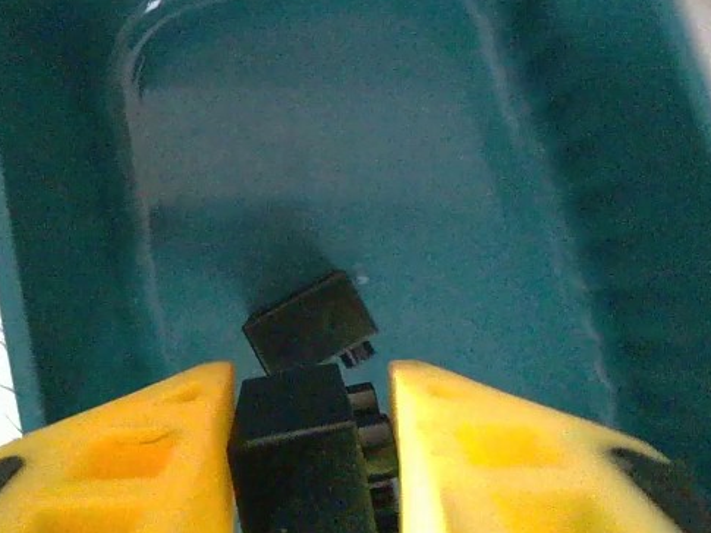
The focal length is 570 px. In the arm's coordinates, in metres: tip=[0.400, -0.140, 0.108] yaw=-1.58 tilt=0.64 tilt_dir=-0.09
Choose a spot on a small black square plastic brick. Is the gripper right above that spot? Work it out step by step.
Small black square plastic brick: pixel (320, 322)
Spot straight below the gripper: (315, 392)
Error right in the picture: about 0.005 m
Error up in the picture: about 0.008 m
Picture right, in the arm's axes = (cos(yaw), sin(yaw)) = (cos(-1.58), sin(-1.58)) = (-0.009, -1.000)
Picture up, in the arm's axes = (-sin(yaw), cos(yaw)) = (1.000, -0.009)
Move = error right * picture right + error up * picture up = 0.005 * (-0.009, -1.000) + 0.008 * (1.000, -0.009) = (0.008, -0.005) m
Goal = tip + move = (0.400, -0.140) + (0.008, -0.005) = (0.408, -0.145) m
Distance to move = sqrt(0.008^2 + (-0.005)^2) = 0.009 m
Lined up (within 0.02 m)? 0.009 < 0.02, so yes
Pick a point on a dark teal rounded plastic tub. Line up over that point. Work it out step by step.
Dark teal rounded plastic tub: pixel (267, 62)
Spot straight below the gripper: (315, 392)
Error right in the picture: about -0.009 m
Error up in the picture: about 0.093 m
Picture right, in the arm's axes = (cos(yaw), sin(yaw)) = (cos(-1.58), sin(-1.58)) = (-0.009, -1.000)
Picture up, in the arm's axes = (-sin(yaw), cos(yaw)) = (1.000, -0.009)
Move = error right * picture right + error up * picture up = -0.009 * (-0.009, -1.000) + 0.093 * (1.000, -0.009) = (0.093, 0.008) m
Goal = tip + move = (0.400, -0.140) + (0.093, 0.008) = (0.493, -0.132) m
Distance to move = sqrt(0.093^2 + 0.008^2) = 0.093 m
Already lined up (within 0.02 m)? 0.093 >= 0.02, so no
